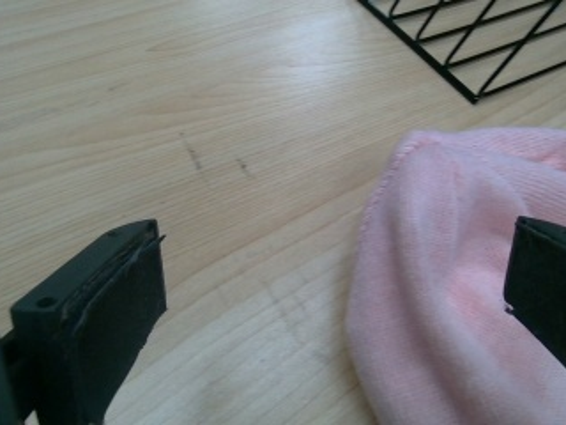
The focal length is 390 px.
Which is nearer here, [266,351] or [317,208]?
[266,351]

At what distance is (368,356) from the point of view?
0.14 metres

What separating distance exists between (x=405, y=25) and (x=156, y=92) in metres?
0.19

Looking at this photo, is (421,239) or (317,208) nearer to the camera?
(421,239)

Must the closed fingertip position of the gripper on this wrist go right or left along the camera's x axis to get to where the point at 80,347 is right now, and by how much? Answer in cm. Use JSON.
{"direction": "left", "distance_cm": 4.6}

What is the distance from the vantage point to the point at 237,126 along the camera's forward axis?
0.22 meters

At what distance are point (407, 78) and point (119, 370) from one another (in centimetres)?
24.0

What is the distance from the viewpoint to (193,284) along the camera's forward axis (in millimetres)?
170

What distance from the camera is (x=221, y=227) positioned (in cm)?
18.5

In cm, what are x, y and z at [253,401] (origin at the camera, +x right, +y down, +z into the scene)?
(-1.1, 7.1, 14.5)

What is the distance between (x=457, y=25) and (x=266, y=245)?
0.23 metres

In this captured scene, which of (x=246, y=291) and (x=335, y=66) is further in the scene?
(x=335, y=66)

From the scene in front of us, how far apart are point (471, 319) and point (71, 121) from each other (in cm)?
22.9

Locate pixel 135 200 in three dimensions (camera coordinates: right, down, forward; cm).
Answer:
(-7.3, -0.6, 19.2)

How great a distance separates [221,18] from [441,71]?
0.16 meters

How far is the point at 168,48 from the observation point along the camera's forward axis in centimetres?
25.8

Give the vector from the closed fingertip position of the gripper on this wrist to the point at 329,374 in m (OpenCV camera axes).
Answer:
(0.006, 0.057, 0.038)

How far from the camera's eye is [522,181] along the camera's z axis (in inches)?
6.39

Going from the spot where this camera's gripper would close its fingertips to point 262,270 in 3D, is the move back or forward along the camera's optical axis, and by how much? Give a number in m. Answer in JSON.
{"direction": "forward", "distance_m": 0.061}

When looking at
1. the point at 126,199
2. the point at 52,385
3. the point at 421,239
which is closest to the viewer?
the point at 52,385

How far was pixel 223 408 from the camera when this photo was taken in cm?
14.4

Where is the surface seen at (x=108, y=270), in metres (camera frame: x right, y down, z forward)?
(-0.033, 0.011, 0.074)

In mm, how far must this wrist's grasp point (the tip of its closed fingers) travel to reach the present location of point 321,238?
71

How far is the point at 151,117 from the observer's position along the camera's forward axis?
223 millimetres

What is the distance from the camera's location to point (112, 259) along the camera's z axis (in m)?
0.08

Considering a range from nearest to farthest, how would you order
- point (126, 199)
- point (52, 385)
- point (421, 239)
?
point (52, 385) → point (421, 239) → point (126, 199)

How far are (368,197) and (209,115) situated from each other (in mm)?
103
